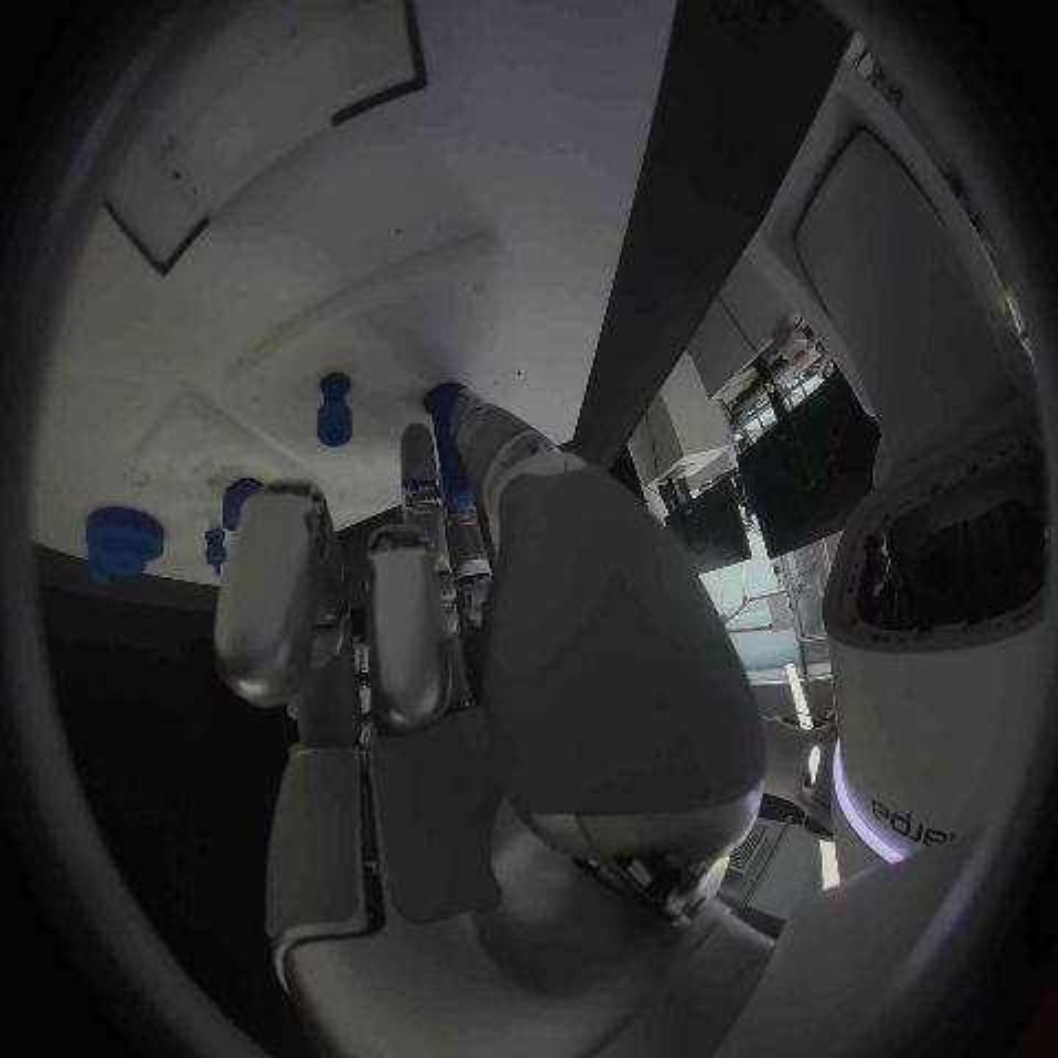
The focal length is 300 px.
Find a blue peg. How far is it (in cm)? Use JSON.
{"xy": [336, 406], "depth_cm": 9.2}
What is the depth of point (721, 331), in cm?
78.4
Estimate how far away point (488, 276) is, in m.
0.089
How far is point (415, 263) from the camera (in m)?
0.075
